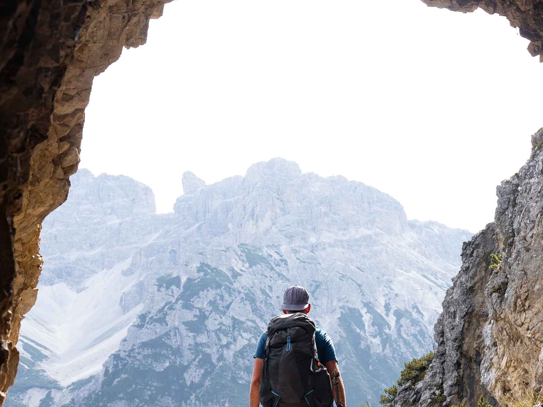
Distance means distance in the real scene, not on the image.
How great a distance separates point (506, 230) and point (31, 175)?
2537cm

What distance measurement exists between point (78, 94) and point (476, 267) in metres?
28.8

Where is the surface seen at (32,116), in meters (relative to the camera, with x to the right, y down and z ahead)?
(-2.78, -1.02, 5.73)

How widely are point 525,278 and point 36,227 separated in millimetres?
19608

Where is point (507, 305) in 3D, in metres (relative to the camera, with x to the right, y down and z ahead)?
(10.61, 4.59, 21.59)

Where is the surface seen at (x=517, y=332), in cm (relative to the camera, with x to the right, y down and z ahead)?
(1067, 561, 2082)

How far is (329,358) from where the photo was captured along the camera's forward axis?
6.83m

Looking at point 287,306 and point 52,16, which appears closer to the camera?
point 52,16

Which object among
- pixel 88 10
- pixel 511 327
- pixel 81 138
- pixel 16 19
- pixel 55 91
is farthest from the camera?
pixel 511 327

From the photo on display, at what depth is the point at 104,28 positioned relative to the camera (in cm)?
939

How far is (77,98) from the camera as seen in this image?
925cm

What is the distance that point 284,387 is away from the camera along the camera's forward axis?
6.46m

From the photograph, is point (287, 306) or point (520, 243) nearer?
point (287, 306)

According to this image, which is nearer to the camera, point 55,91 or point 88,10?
point 55,91

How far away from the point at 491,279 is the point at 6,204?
25.2m

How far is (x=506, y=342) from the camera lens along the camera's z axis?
71.1 ft

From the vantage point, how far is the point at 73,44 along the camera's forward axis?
635 centimetres

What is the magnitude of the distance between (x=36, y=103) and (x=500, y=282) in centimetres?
2383

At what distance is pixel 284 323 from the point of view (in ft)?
22.4

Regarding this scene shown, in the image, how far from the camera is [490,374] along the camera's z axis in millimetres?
22302

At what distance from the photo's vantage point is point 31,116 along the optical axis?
5.66 metres

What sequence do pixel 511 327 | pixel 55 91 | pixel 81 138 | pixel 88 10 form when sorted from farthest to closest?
pixel 511 327
pixel 81 138
pixel 88 10
pixel 55 91

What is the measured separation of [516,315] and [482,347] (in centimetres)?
713
